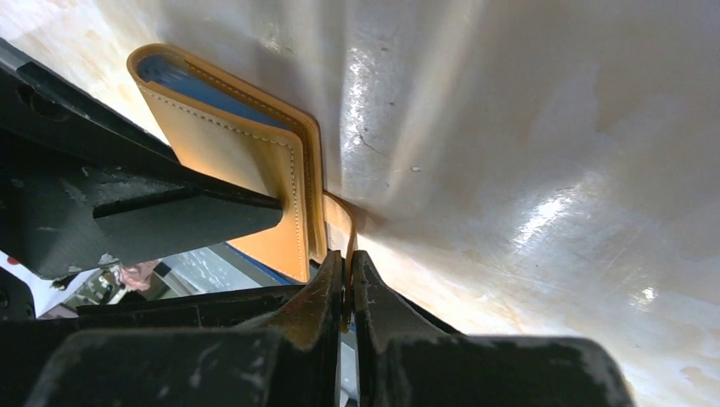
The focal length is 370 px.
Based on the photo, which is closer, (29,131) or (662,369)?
(29,131)

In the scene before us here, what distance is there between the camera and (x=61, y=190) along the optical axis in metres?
0.08

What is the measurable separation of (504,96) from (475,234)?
51 millimetres

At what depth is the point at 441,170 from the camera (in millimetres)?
102

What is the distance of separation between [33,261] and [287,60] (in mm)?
93

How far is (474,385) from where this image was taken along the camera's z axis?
30mm

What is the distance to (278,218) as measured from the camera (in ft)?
0.46

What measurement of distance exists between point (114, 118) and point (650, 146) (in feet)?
0.99

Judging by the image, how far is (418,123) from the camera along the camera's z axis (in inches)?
3.70

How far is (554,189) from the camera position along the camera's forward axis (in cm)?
8.5

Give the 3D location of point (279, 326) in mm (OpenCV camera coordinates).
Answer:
(-16, 25, 75)

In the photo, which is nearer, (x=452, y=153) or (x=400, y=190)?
(x=452, y=153)

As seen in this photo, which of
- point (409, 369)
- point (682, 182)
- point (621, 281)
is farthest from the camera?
point (621, 281)

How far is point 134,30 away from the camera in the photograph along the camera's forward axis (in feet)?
0.46

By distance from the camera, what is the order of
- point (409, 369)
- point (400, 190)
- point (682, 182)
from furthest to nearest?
point (400, 190)
point (682, 182)
point (409, 369)

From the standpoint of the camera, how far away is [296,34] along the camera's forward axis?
0.10 metres

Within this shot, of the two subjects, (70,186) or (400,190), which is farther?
(400,190)

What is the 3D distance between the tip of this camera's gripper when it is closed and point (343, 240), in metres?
0.02

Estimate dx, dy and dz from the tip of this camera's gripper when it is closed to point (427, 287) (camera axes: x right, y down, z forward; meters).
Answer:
(0.033, 0.016, 0.012)

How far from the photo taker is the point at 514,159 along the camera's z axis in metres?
0.09

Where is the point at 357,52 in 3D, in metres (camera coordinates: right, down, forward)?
(-0.001, -0.037, 0.088)

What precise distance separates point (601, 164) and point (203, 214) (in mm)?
108

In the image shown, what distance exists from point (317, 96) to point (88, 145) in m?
0.06

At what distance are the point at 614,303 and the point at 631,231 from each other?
0.03 metres

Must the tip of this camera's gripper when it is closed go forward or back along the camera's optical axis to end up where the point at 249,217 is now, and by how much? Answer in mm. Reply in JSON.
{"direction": "back", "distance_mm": 20}

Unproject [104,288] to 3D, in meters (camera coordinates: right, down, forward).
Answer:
(-2.122, 0.685, 3.005)

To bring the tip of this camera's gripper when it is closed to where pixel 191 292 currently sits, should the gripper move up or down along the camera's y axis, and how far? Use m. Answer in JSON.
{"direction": "down", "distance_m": 0.170}
